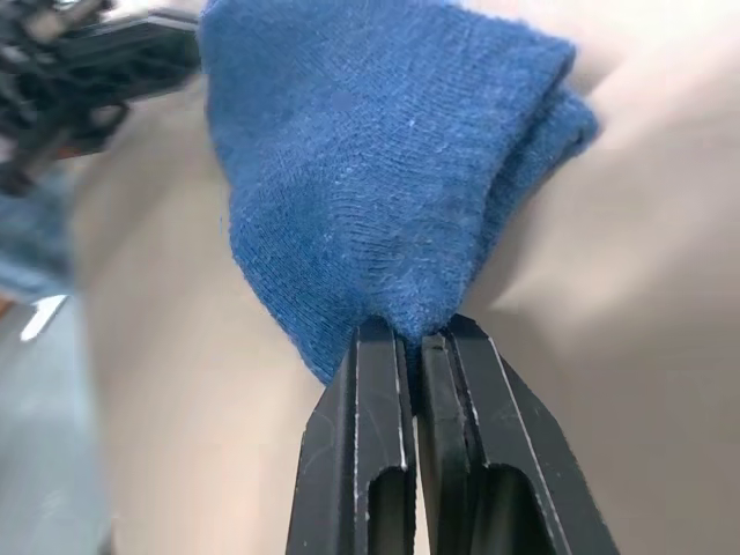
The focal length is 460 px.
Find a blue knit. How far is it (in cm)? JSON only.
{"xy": [384, 130], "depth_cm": 10.8}
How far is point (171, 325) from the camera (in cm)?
16.2
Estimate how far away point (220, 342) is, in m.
0.145
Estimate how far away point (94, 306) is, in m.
0.194
